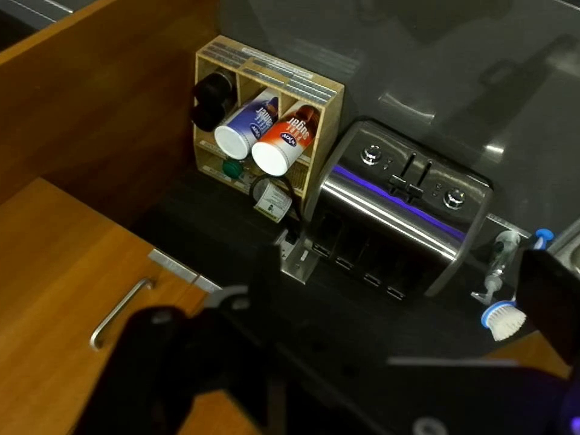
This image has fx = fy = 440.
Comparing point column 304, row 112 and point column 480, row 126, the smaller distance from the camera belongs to point column 480, row 126.
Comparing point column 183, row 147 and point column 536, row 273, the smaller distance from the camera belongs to point column 536, row 273.
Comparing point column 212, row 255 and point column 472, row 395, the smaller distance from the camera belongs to point column 472, row 395.
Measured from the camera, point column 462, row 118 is 75.0 cm away.
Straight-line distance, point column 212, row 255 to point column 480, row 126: 62.7 cm.
